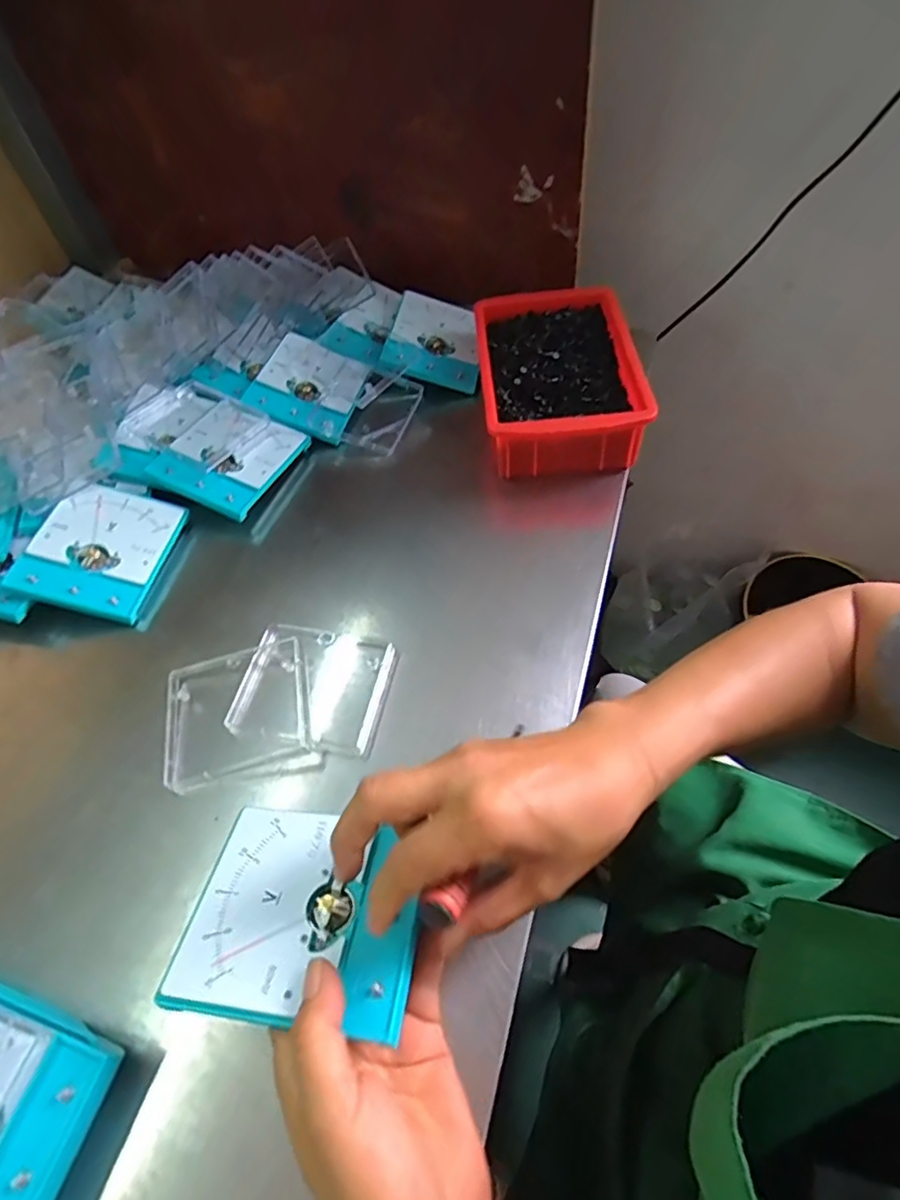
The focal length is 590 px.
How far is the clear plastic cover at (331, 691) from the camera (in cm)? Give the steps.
Opposite edges: (242, 677), (385, 704)
Actual span: about 10.1 cm
Span in pixels = sqrt((385 - 242)^2 + (704 - 677)^2) = 146 px
Depth = focal length * actual span / span in pixels = 590 * 10.1 / 146 = 40.8 cm
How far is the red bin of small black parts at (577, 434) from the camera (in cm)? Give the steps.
Opposite edges: (567, 289), (567, 474)
Actual span: about 17.0 cm
Span in pixels = 474 - 289 = 185 px
Depth = focal length * actual span / span in pixels = 590 * 17.0 / 185 = 54.2 cm
